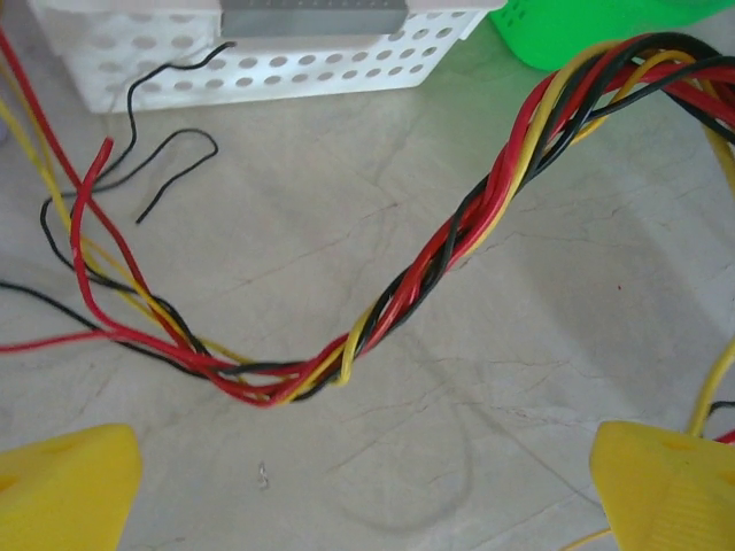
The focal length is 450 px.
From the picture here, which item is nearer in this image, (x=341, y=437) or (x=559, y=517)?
(x=341, y=437)

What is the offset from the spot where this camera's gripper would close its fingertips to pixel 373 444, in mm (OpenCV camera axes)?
(6, 48, 130)

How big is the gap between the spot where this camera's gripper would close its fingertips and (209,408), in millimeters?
132

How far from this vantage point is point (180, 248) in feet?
0.708

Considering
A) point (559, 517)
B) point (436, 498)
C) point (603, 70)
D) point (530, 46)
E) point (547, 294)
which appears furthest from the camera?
point (530, 46)

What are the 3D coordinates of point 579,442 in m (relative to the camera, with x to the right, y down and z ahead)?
(0.129, 0.097, 0.264)

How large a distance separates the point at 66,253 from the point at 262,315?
91 millimetres

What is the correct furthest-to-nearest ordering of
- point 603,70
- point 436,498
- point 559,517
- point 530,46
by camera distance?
1. point 530,46
2. point 559,517
3. point 436,498
4. point 603,70

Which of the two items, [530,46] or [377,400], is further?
[530,46]

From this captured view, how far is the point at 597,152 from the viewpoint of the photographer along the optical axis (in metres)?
0.334

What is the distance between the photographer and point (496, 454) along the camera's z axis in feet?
0.800

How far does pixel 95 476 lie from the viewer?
80 mm

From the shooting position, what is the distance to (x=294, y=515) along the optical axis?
7.97 inches

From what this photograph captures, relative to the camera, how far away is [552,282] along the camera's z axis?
0.943 feet

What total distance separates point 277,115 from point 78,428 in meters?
0.181

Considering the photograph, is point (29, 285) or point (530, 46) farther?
point (530, 46)

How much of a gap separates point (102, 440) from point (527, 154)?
0.336 feet

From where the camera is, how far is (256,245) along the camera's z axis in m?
0.229

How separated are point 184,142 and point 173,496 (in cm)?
16.7

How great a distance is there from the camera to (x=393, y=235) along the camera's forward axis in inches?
10.11

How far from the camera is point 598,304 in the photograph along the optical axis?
29.6cm

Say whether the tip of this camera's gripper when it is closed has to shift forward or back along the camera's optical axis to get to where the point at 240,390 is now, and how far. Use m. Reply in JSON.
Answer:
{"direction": "forward", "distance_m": 0.103}

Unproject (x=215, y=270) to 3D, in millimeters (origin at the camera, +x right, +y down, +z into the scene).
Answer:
(-71, -3, 219)

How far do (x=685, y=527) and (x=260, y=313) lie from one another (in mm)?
182

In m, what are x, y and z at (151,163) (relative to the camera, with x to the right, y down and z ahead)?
(-0.103, -0.056, 0.221)

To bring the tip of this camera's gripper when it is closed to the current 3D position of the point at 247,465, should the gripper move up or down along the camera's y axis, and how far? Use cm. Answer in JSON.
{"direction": "down", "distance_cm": 4.9}

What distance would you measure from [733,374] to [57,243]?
43.0 cm
